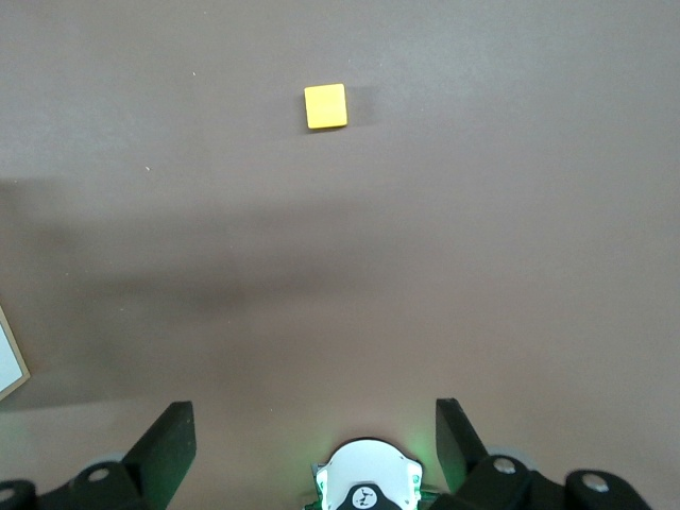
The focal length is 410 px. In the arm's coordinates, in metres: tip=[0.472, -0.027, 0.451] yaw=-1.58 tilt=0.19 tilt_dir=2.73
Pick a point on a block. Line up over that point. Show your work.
Block: at (324, 107)
Spot straight below the gripper: (354, 209)
Error right in the picture ~ -0.038 m
Error up in the picture ~ 0.138 m
Picture right, in the arm's axes = (cos(yaw), sin(yaw)) = (cos(-1.58), sin(-1.58)) = (-0.009, -1.000)
Picture up, in the arm's axes = (-sin(yaw), cos(yaw)) = (1.000, -0.009)
Move = error right * picture right + error up * picture up = -0.038 * (-0.009, -1.000) + 0.138 * (1.000, -0.009) = (0.138, 0.037) m
Goal = tip + move = (0.472, -0.027) + (0.138, 0.037) = (0.610, 0.010) m
Distance to move = sqrt(0.138**2 + 0.037**2) = 0.143 m
Lined up before the move (within 0.02 m)? 0.143 >= 0.02, so no
